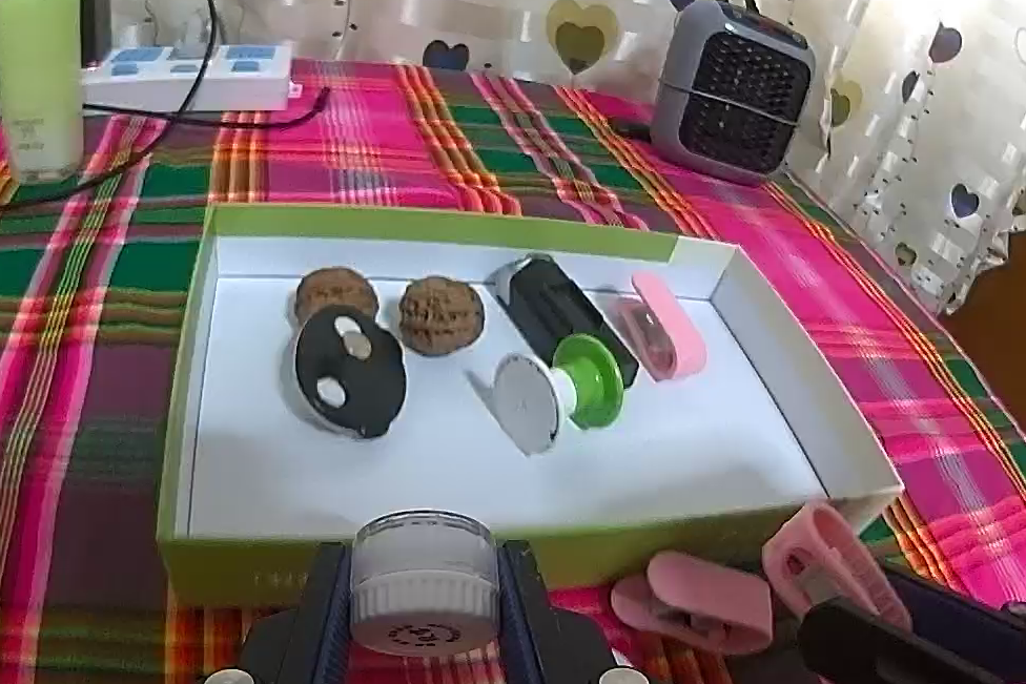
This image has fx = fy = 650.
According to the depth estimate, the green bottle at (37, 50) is 24cm from the camera.
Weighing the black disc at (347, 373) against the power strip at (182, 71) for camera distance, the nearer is the black disc.
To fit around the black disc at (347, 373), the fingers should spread 4cm.
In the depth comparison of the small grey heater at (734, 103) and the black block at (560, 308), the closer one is the black block.
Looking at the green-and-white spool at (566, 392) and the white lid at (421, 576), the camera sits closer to the white lid.
